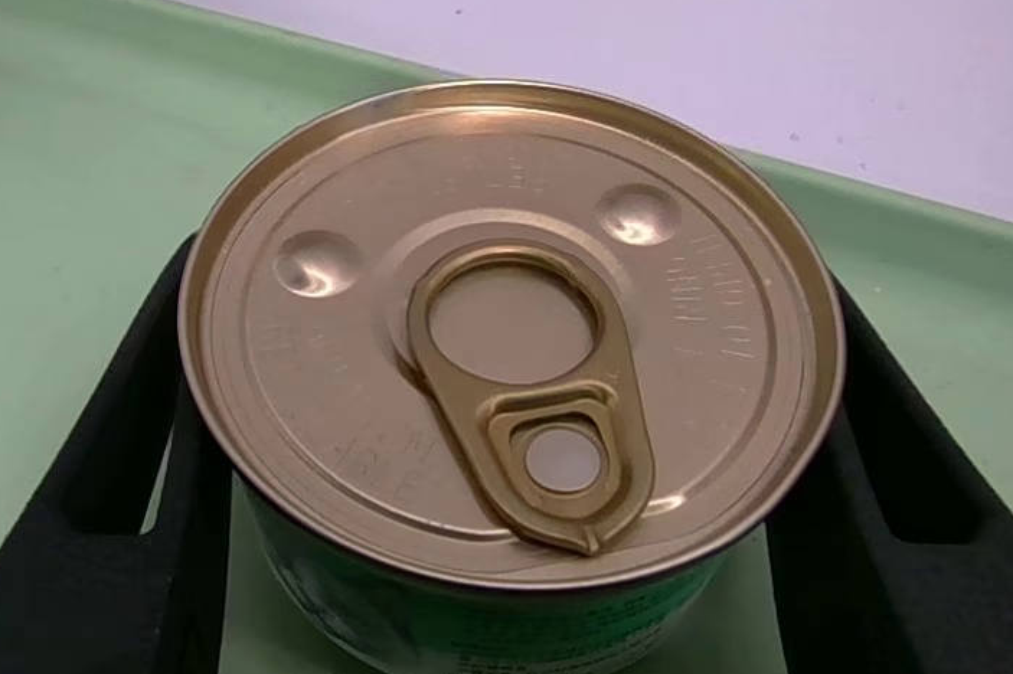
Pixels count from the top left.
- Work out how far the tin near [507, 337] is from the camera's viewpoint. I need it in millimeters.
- 99 millimeters
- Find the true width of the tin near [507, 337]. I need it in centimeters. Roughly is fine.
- 7 centimeters
